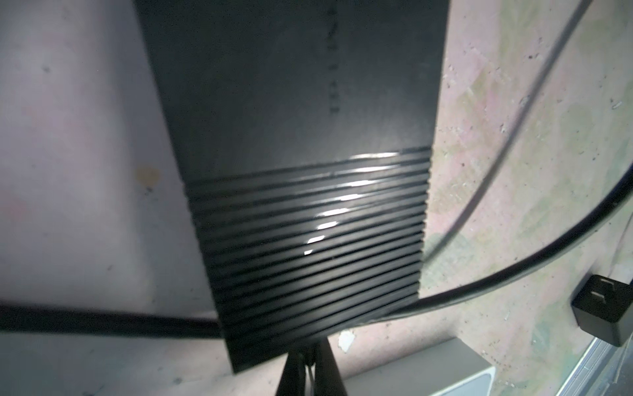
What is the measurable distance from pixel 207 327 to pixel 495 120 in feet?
0.520

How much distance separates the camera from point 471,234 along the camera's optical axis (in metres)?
0.126

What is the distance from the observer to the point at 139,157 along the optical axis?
64 mm

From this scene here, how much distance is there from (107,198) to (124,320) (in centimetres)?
3.8

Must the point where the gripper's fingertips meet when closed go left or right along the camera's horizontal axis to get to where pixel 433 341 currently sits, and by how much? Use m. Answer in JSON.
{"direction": "right", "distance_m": 0.079}

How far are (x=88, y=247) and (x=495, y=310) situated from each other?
0.731 feet

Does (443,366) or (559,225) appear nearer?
(443,366)

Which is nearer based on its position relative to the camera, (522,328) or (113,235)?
(113,235)

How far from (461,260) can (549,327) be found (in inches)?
6.16

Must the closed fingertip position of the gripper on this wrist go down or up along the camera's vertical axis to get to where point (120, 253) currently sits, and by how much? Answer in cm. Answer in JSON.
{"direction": "up", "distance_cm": 4.0}

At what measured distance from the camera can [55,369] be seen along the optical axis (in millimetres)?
70

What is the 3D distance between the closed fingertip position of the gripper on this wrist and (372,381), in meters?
0.053

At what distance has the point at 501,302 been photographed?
15.6 cm

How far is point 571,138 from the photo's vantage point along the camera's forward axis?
0.137 meters

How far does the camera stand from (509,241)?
0.141 metres

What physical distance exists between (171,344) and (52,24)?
0.091 m

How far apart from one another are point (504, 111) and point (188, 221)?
0.501 feet

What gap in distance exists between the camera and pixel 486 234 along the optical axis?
0.131 m

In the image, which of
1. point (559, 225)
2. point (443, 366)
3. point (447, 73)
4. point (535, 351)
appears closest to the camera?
point (447, 73)

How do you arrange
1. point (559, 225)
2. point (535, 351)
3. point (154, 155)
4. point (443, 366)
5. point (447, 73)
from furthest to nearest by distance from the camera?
1. point (535, 351)
2. point (559, 225)
3. point (443, 366)
4. point (447, 73)
5. point (154, 155)

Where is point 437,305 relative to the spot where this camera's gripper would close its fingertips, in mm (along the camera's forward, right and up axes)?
(20, 68, 8)

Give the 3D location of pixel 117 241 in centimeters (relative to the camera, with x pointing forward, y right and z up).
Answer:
(6.8, -5.8, -0.7)

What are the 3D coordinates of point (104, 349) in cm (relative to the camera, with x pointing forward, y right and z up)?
(7.4, -6.8, -4.1)

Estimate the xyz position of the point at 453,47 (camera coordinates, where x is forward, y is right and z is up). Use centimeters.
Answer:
(9.2, 6.1, 6.6)

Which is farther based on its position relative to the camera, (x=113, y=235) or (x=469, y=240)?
(x=469, y=240)

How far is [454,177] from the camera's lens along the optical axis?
0.111 m

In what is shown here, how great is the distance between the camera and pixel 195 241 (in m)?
0.075
